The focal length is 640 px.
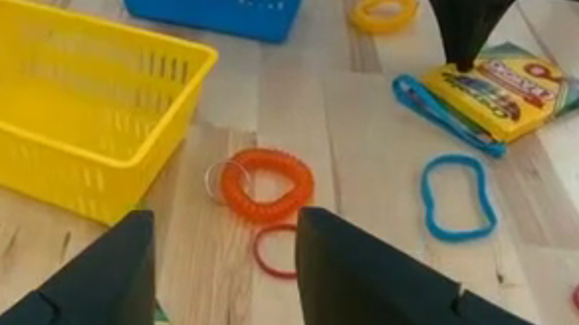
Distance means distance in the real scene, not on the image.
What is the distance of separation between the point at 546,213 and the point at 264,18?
0.221 metres

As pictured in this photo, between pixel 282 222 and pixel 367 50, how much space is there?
0.198 m

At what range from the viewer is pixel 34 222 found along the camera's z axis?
31.7 centimetres

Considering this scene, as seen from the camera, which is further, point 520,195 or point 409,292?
point 520,195

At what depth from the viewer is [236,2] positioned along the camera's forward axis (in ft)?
1.516

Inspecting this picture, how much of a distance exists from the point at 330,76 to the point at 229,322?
0.221 metres

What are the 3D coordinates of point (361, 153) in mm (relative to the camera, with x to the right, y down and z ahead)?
(42, -6, 399)

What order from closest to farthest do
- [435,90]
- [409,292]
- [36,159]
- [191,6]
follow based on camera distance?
[409,292], [36,159], [435,90], [191,6]

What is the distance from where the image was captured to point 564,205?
391 mm

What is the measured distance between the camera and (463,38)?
0.422 meters

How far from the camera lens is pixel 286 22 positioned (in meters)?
0.467

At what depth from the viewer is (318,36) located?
0.501 meters

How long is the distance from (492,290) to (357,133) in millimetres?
126

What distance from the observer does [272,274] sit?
1.044 feet

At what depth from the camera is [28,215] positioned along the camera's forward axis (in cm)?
32.1

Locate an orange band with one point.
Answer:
[268,183]

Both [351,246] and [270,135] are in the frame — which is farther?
[270,135]

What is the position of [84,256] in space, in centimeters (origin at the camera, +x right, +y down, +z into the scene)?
(-2.7, 1.2, 8.2)
